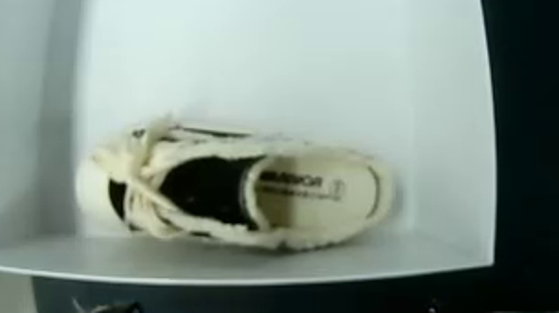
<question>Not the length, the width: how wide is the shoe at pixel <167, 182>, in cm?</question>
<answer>Roughly 7.6 cm.</answer>
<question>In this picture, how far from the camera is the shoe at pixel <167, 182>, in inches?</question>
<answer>Close to 11.1 in.</answer>
